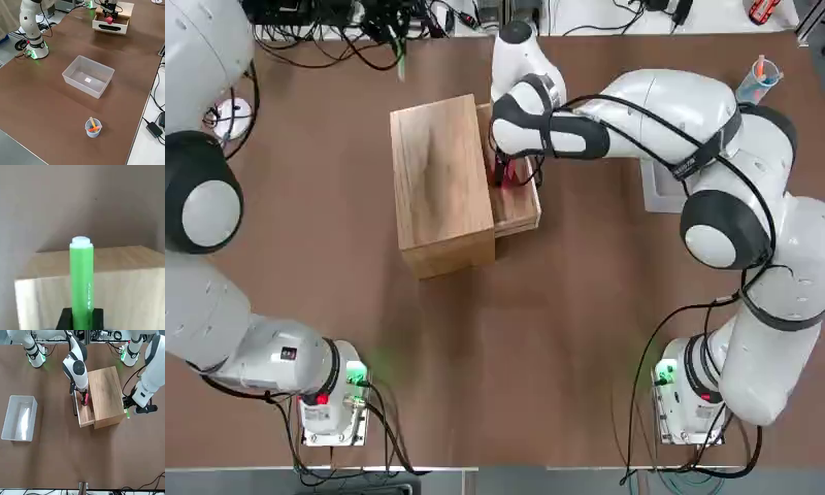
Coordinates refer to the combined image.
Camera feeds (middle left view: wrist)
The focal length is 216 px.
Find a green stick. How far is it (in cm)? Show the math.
Location: (82, 279)
Edge pixels: (71, 307), (92, 307)
Size in the image = 92 − 71 = 21 px
Physical size ≈ 1.4 cm
Distance = focal length × physical size ÷ size in the image = 216 × 1.4 ÷ 21 = 14.4 cm
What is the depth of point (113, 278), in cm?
31.6
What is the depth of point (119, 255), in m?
0.414
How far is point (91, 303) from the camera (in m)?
0.145
